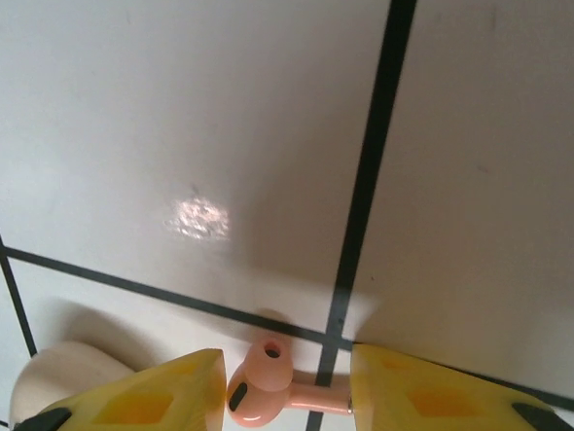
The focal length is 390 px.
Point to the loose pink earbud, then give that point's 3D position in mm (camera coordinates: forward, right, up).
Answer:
[260,388], at (91, -6, -42)

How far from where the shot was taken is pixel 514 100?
0.061 m

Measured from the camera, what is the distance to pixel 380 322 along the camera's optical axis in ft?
0.285

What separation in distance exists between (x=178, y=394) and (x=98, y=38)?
0.069 meters

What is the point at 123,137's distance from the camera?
8.3cm

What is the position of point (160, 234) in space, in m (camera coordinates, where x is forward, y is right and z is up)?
(0.092, -0.031, -0.005)

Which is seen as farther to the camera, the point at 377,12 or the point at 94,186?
the point at 94,186

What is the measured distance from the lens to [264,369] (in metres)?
0.091

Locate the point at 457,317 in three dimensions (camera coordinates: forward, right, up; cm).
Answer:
(8.1, 3.6, -2.2)

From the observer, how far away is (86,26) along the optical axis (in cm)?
7.4

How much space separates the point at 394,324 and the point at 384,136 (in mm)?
43

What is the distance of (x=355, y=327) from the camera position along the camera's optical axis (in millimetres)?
89

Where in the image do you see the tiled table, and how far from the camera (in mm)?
[211, 104], 74 mm

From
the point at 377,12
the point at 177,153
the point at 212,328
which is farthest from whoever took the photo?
the point at 212,328

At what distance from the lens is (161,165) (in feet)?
0.274

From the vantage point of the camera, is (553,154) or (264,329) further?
(264,329)

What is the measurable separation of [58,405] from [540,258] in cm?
9.0

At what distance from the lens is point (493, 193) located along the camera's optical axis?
0.224ft
